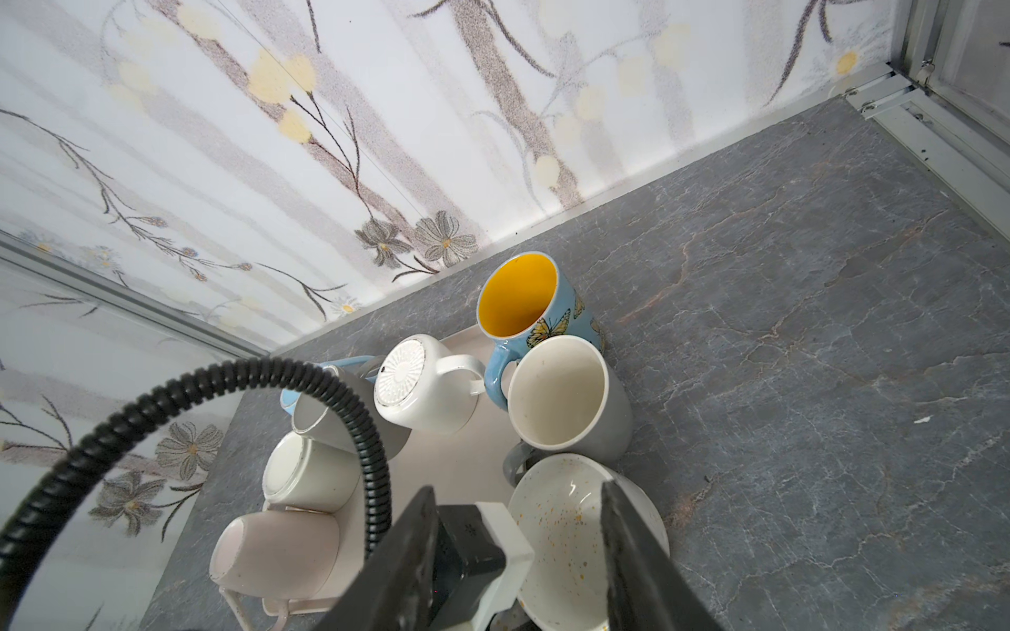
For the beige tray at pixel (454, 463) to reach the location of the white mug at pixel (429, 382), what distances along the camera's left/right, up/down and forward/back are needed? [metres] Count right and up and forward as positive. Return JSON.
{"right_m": -0.018, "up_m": 0.093, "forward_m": -0.037}
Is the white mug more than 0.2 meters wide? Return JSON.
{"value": false}
